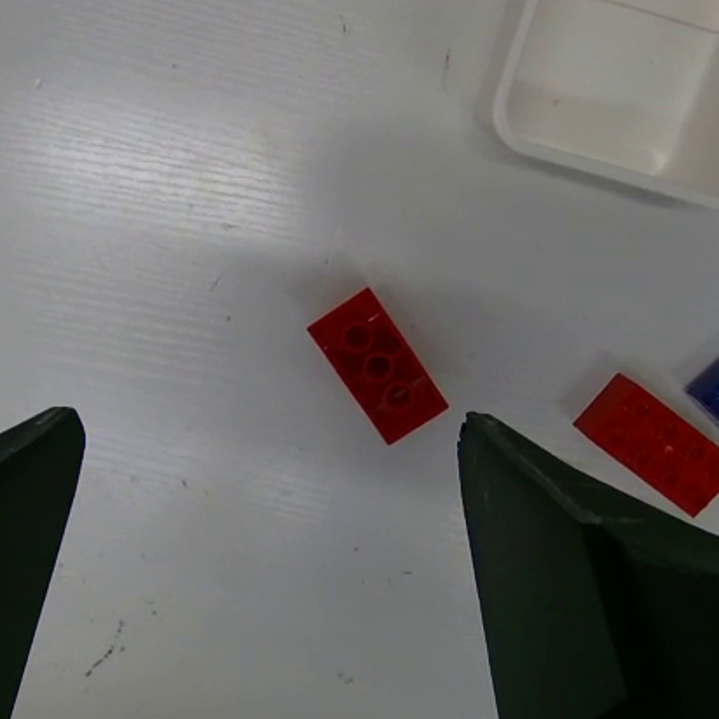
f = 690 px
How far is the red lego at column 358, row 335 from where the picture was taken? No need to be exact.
29 centimetres
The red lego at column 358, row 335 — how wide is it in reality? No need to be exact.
3 centimetres
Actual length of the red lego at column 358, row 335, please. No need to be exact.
6 centimetres
